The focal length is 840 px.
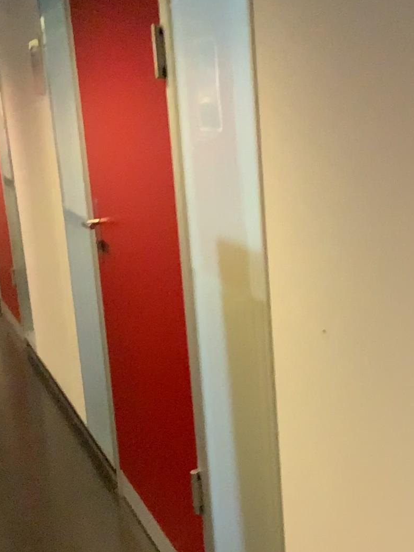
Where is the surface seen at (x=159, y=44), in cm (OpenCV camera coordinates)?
(-12, -57, 206)

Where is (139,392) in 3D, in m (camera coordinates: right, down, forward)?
(-0.22, 0.37, 2.72)

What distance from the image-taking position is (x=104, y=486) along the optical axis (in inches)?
127

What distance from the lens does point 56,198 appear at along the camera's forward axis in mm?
3848

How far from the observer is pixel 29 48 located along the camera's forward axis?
147 inches

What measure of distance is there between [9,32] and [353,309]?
2.93 meters

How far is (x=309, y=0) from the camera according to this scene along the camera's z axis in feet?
4.32

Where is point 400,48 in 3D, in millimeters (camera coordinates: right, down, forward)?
(253, -297, 1089)

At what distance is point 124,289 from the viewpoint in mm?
2788

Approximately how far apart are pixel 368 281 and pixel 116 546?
6.02 feet

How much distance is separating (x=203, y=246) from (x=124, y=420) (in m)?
1.14

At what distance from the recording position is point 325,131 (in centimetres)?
133

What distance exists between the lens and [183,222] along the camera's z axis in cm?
210

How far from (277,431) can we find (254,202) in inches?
18.5

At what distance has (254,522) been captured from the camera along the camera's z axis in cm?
193

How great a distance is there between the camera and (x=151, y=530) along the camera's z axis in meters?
2.81
